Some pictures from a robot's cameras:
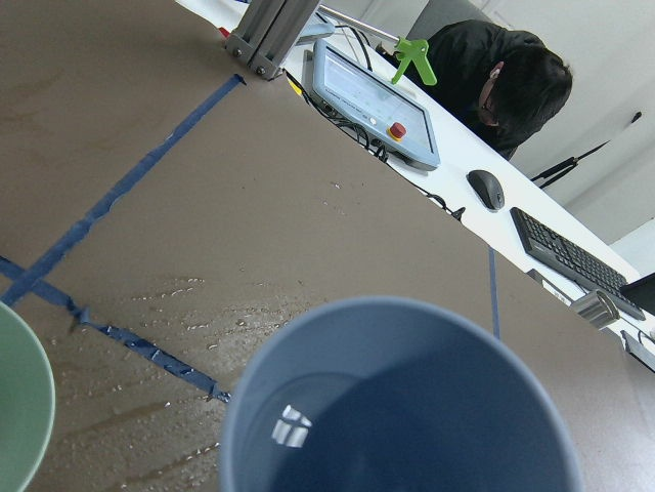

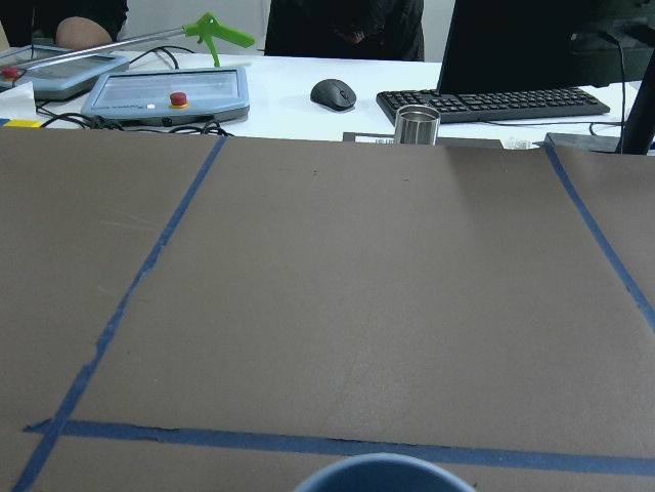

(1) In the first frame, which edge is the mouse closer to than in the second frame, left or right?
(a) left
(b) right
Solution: (b)
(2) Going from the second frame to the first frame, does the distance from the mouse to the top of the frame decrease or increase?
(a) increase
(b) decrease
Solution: (a)
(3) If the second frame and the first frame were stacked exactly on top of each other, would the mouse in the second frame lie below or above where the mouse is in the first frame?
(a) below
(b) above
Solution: (b)
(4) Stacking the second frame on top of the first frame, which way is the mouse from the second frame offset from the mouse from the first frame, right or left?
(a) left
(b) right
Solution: (a)
